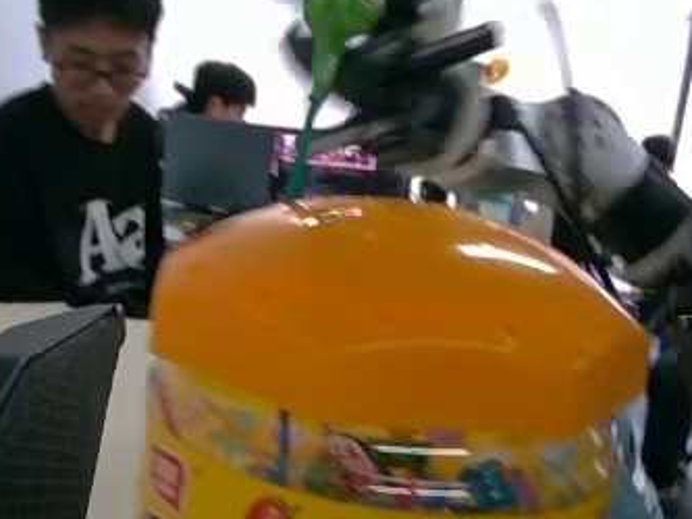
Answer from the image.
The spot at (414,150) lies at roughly 0.432 metres from the camera.
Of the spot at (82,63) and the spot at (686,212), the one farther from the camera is the spot at (82,63).
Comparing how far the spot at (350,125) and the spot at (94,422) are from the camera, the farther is the spot at (350,125).
